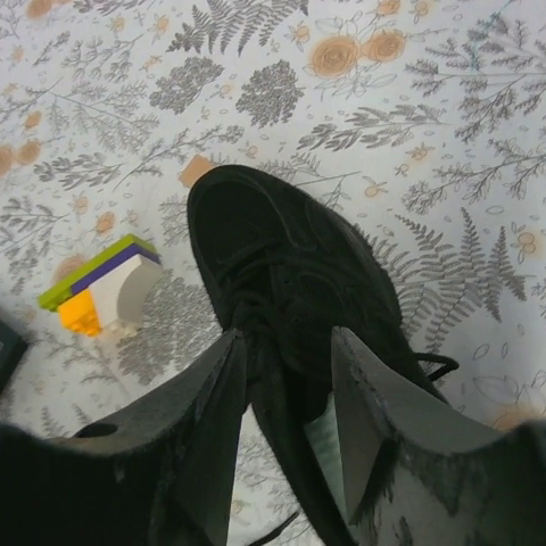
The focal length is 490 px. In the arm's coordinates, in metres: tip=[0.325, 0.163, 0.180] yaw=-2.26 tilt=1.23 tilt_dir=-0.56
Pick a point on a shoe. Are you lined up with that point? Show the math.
Shoe: pixel (297, 281)
Going straight down, the gripper lands at: (390, 393)
Error right in the picture ≈ -0.031 m
Error up in the picture ≈ 0.051 m
Picture right, in the arm's axes = (cos(yaw), sin(yaw)) = (cos(-2.26), sin(-2.26)) = (-0.636, -0.772)
Picture up, in the arm's axes = (-sin(yaw), cos(yaw)) = (0.772, -0.636)
Move = error right × picture right + error up × picture up = -0.031 × (-0.636, -0.772) + 0.051 × (0.772, -0.636) = (0.059, -0.009) m
Target = tip + move = (0.325, 0.163) + (0.059, -0.009) = (0.384, 0.154) m
Length of the move = √(0.059² + (-0.009)²) = 0.060 m
Lined up (within 0.02 m)? 0.060 ≥ 0.02, so no
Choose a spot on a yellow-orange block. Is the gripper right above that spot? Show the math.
Yellow-orange block: pixel (79, 315)
Going straight down, the gripper lands at: (390, 393)
Error right in the picture ≈ -0.223 m
Error up in the picture ≈ 0.063 m
Picture right, in the arm's axes = (cos(yaw), sin(yaw)) = (cos(-2.26), sin(-2.26)) = (-0.636, -0.772)
Picture up, in the arm's axes = (-sin(yaw), cos(yaw)) = (0.772, -0.636)
Move = error right × picture right + error up × picture up = -0.223 × (-0.636, -0.772) + 0.063 × (0.772, -0.636) = (0.190, 0.132) m
Target = tip + move = (0.325, 0.163) + (0.190, 0.132) = (0.515, 0.295) m
Length of the move = √(0.190² + 0.132²) = 0.231 m
Lined up (within 0.02 m)? 0.231 ≥ 0.02, so no
